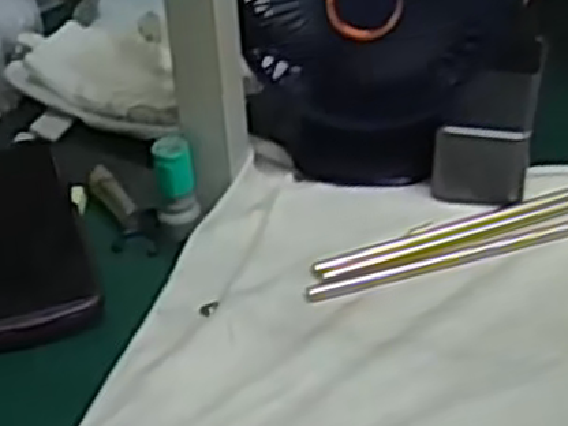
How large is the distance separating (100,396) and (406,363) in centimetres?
14.8

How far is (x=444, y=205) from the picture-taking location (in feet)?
2.025

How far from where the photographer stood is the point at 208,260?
0.574m

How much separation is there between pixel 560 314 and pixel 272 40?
0.762ft

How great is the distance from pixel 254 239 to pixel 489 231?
0.131 m

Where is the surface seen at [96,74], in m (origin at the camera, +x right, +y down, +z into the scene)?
(-0.130, -0.096, 0.723)

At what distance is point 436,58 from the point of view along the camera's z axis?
1.914 feet

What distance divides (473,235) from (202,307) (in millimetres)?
158

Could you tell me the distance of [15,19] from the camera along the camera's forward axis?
0.745 m

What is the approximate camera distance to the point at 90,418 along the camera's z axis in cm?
48.4

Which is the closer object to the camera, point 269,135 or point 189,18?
point 189,18

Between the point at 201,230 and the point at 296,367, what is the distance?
119 mm

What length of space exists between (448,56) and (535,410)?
0.673 feet

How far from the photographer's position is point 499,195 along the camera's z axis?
0.606 metres

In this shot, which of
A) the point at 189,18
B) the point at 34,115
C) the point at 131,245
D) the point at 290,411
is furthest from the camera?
the point at 34,115

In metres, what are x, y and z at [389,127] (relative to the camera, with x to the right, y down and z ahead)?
(0.062, -0.050, 0.620)

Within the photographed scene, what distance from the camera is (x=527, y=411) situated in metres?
0.477

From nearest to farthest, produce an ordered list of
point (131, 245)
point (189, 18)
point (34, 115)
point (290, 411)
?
point (290, 411), point (189, 18), point (131, 245), point (34, 115)

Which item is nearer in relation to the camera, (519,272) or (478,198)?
(519,272)

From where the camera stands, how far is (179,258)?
0.581 metres

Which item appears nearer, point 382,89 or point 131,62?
point 382,89

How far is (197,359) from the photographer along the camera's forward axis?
1.671 feet

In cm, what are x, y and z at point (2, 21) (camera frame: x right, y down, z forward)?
(-19.7, -13.4, 73.0)
